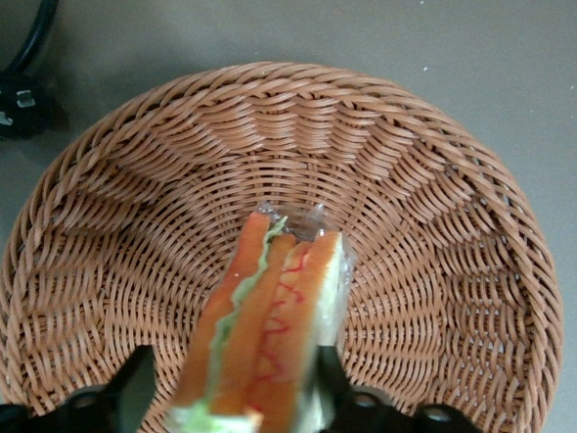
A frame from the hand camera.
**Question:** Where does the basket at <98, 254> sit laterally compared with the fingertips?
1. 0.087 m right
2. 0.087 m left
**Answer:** 2

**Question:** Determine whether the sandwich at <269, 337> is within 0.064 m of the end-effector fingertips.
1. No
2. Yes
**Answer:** 2

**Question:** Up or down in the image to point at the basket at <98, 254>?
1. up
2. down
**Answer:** 1

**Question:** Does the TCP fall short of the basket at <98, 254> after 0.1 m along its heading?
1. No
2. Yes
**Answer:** 1

